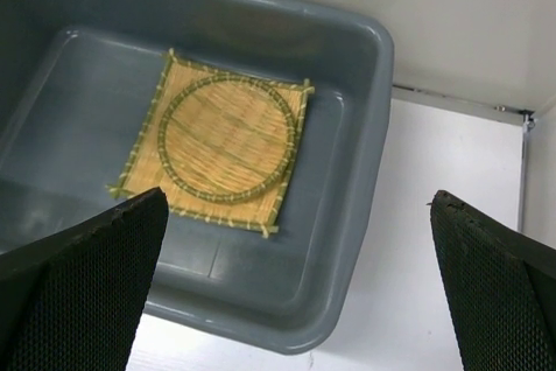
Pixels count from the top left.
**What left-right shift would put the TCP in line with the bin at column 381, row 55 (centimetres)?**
right 7.8

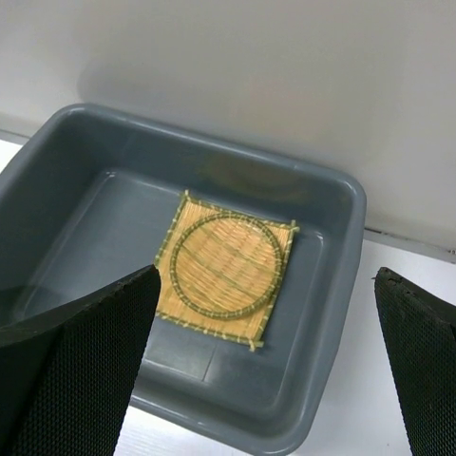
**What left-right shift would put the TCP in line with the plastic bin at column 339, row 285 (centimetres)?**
right 7.7

